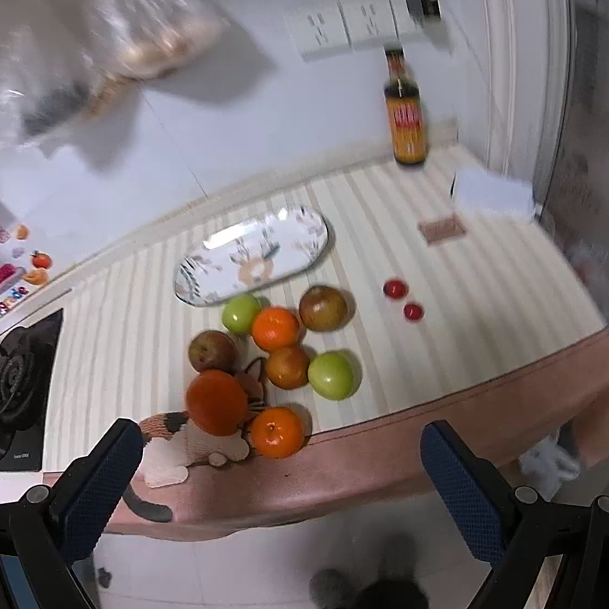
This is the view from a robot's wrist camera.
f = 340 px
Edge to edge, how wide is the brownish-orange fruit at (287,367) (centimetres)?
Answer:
5.1 centimetres
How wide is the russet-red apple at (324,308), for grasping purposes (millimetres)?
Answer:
65 millimetres
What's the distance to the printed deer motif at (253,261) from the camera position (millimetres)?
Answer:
560 millimetres
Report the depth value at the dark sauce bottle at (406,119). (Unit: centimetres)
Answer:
47.7 centimetres
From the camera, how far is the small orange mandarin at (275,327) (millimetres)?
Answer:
432 millimetres
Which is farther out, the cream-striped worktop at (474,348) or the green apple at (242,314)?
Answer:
The green apple
